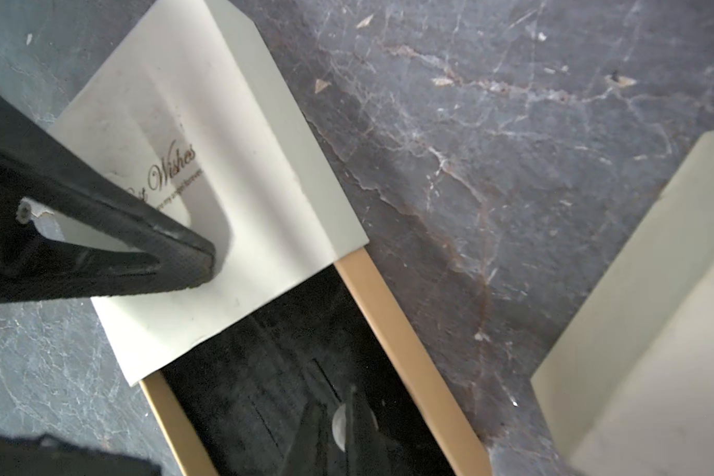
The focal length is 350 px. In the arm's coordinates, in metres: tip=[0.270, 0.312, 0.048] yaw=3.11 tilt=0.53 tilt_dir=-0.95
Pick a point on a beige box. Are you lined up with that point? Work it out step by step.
Beige box: at (685, 388)
Going straight down, the gripper lands at: (349, 398)
Offset right in the image ~ 0.073 m
Offset up in the image ~ 0.023 m
Image right, in the arm's axes = (cos(yaw), sin(yaw)) = (cos(3.11), sin(3.11)) = (-1.000, 0.032)
Image up, in the arm's axes = (-sin(yaw), cos(yaw)) = (-0.032, -1.000)
Move = offset right * image right + offset up * image up = 0.073 * (-1.000, 0.032) + 0.023 * (-0.032, -1.000) = (-0.074, -0.021) m
Target = tip + move = (0.270, 0.312) + (-0.074, -0.021) = (0.196, 0.291) m
Length of the move = sqrt((-0.074)**2 + (-0.021)**2) = 0.077 m
Lined up (within 0.02 m)? 0.077 >= 0.02, so no
